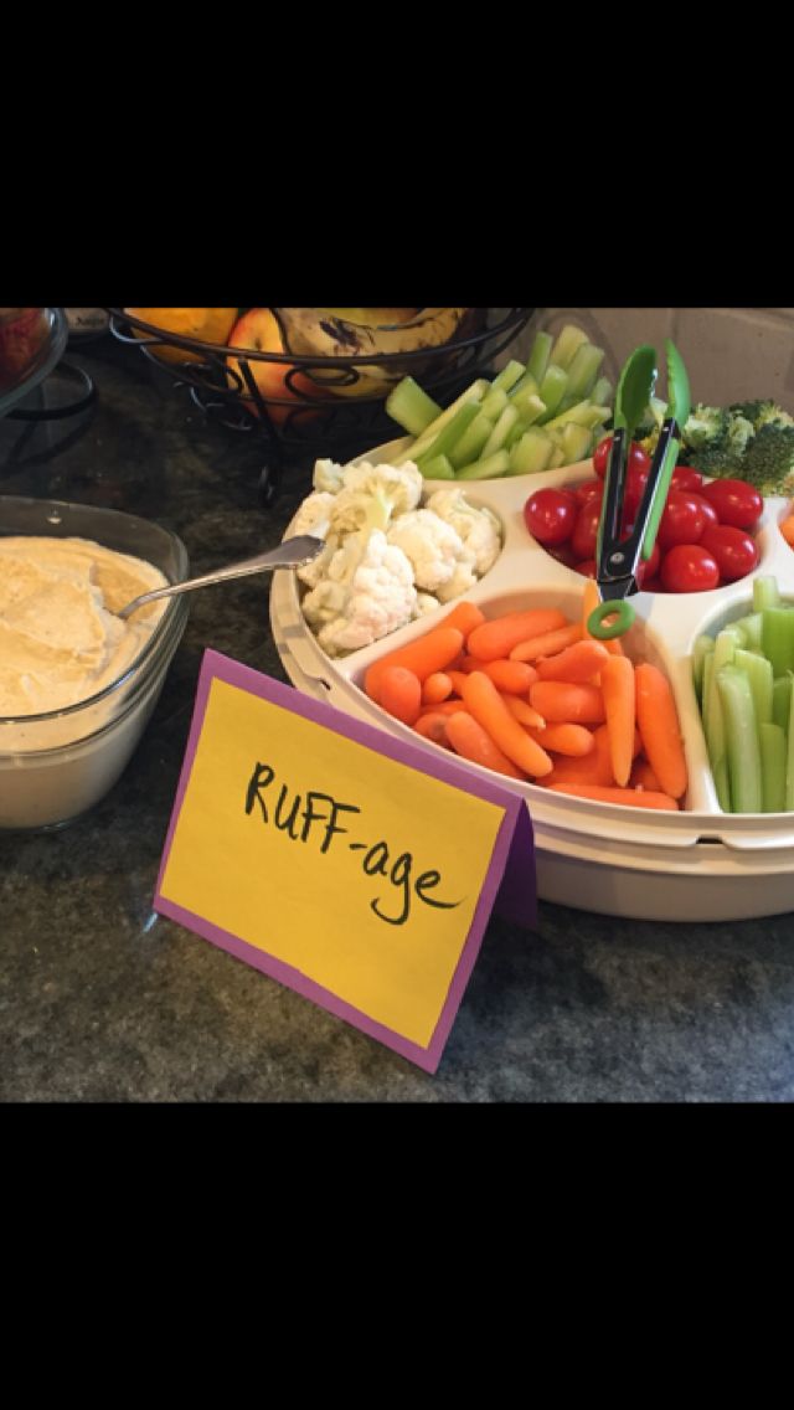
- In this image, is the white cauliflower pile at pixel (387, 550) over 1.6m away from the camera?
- No.
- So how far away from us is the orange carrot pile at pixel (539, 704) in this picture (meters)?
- 0.867m.
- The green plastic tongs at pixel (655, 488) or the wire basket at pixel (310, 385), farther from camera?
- The wire basket.
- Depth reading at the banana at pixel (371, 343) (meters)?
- 1.051m.
